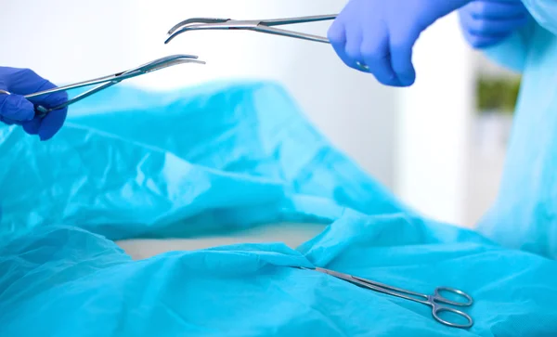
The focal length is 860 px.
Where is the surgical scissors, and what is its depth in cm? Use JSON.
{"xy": [415, 297], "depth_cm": 70.4}
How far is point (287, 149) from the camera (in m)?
0.94
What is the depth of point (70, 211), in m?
0.79
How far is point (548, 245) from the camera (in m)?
0.86
